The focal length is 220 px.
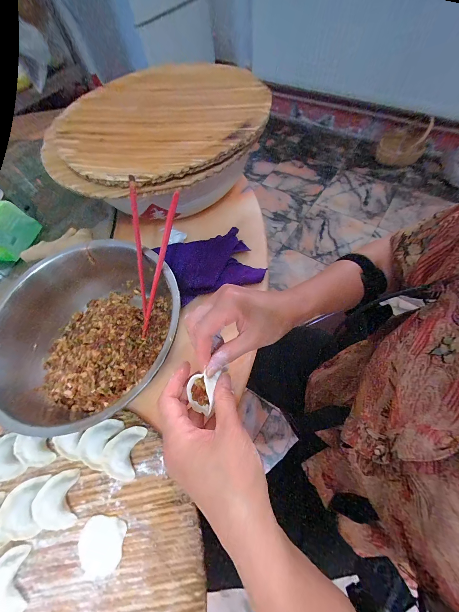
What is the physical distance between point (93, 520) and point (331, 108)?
2595mm

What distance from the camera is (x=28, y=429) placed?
0.749ft

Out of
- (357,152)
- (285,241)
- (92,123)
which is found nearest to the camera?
(92,123)

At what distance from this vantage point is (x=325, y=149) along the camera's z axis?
1852mm

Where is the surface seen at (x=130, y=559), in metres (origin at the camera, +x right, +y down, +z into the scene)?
(-0.109, 0.278, 0.245)

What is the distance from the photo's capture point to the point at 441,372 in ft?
0.636

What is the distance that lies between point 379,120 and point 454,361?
2303mm

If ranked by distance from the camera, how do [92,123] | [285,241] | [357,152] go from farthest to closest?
[357,152], [285,241], [92,123]

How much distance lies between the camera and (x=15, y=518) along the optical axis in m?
0.251

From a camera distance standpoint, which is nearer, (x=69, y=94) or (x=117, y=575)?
(x=117, y=575)

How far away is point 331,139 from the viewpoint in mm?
1908

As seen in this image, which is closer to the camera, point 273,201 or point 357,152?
point 273,201

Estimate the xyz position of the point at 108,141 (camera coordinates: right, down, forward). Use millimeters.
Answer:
(-193, -262, 356)

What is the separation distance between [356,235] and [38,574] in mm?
1728

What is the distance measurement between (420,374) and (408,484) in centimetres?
9.8

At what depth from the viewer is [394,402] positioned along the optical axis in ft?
0.723

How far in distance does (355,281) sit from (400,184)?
6.021 ft

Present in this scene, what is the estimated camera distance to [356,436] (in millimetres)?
257

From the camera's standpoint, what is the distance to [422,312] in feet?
0.792

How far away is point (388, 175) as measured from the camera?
5.430 feet

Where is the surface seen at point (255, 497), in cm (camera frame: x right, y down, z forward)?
(1.9, 14.0, 16.5)

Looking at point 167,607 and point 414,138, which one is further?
point 414,138

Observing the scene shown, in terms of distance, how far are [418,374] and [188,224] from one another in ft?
1.436
